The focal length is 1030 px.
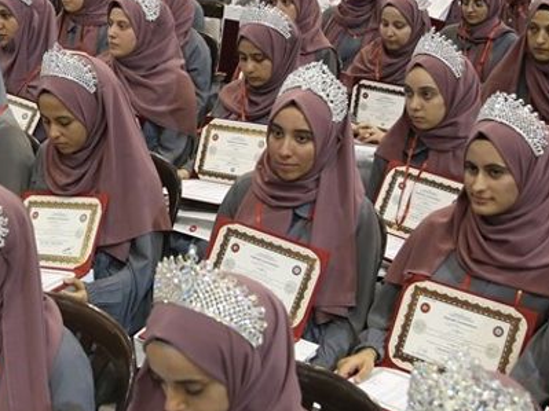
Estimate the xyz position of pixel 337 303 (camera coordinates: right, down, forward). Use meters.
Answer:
(0.15, 0.25, 2.83)

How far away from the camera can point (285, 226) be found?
2939mm

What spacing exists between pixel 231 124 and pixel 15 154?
2.65ft

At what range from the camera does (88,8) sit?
590cm

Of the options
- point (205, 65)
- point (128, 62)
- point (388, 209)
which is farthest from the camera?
point (205, 65)

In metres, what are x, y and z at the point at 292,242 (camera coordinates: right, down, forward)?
(0.04, 0.09, 2.76)

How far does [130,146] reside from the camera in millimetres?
3186

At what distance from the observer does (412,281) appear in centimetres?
278

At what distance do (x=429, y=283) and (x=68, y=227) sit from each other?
1088 millimetres

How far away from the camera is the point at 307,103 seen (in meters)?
2.84

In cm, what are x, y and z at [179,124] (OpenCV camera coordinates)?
(-40, -34, 436)

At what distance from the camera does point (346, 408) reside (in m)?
2.22

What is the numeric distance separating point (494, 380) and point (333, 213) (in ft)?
4.46

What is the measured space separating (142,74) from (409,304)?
2.08 m

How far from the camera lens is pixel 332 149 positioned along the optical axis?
2.90 meters

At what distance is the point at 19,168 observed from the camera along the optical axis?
3467mm

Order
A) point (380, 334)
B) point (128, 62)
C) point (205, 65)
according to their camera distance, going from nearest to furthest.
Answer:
point (380, 334), point (128, 62), point (205, 65)

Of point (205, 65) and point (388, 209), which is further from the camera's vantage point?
point (205, 65)

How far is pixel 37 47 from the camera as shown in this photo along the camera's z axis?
15.8 feet

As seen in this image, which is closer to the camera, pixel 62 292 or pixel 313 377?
pixel 313 377

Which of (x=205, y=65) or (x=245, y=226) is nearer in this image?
(x=245, y=226)

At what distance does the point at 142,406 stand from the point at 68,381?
245 millimetres

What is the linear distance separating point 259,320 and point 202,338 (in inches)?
4.1
